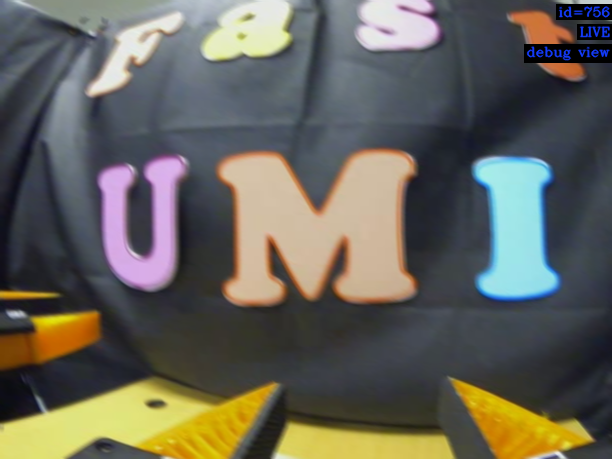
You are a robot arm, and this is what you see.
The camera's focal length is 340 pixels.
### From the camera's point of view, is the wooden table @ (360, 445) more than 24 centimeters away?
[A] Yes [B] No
[A]

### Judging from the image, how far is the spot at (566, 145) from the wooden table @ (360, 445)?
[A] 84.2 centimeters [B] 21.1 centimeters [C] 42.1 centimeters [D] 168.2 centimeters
[A]

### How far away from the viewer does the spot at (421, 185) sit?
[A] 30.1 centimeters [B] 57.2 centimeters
[B]

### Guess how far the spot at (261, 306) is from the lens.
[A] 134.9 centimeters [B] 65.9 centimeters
[B]

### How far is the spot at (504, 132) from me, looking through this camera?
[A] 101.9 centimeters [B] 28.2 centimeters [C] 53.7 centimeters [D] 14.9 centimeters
[C]

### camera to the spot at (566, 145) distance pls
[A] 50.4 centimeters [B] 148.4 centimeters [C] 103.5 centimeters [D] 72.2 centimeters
[A]

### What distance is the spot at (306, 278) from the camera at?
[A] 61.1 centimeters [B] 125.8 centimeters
[A]

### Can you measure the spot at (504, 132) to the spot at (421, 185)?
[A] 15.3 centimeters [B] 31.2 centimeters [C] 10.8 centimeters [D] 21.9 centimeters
[D]

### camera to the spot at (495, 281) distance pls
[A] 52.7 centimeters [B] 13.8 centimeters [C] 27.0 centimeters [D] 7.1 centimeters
[A]

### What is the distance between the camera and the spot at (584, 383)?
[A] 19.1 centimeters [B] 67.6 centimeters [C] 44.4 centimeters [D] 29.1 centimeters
[C]

